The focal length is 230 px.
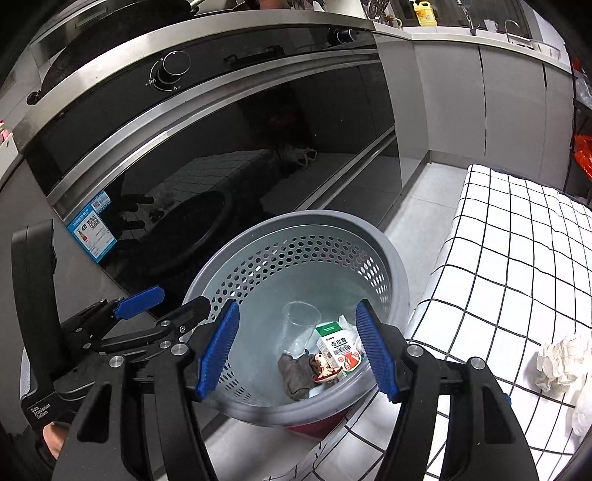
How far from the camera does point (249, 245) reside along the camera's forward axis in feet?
1.099

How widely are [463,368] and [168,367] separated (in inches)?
4.35

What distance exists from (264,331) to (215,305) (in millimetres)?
126

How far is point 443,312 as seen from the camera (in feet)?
0.571

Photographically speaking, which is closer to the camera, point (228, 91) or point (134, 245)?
point (134, 245)

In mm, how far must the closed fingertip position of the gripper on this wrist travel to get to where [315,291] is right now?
270

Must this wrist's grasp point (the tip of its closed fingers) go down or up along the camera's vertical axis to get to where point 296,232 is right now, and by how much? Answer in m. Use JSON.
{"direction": "up", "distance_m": 0.066}

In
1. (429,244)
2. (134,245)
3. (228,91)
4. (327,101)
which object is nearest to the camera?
(134,245)

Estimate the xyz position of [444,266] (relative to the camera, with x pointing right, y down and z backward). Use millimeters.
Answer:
(159, 15, -207)

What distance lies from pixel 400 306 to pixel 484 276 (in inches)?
4.47

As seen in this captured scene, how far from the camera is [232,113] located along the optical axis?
29.5 centimetres

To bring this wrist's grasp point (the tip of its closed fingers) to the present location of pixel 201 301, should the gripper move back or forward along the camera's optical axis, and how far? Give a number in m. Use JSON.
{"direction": "forward", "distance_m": 0.032}

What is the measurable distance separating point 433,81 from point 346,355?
126.6 centimetres

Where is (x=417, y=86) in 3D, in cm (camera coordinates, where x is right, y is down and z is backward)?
(59.0, -81.1, -76.7)

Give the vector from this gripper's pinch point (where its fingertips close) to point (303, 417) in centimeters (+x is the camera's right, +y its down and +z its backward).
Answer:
(0.4, 8.6, -0.8)

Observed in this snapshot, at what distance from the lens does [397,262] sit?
0.201 meters

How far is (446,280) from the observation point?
195 millimetres

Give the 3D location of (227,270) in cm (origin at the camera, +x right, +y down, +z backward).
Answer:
(-10.3, 2.7, -32.8)

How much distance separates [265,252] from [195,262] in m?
0.119

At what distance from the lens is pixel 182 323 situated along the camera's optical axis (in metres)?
0.134

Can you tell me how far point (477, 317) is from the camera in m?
0.155

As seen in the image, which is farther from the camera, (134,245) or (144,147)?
(134,245)

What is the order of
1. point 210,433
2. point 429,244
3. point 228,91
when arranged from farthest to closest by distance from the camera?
point 429,244, point 210,433, point 228,91

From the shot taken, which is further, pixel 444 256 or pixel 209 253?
pixel 209 253

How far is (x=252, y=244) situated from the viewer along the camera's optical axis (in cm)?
33.6

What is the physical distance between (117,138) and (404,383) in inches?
13.33

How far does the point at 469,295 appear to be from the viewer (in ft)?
0.567
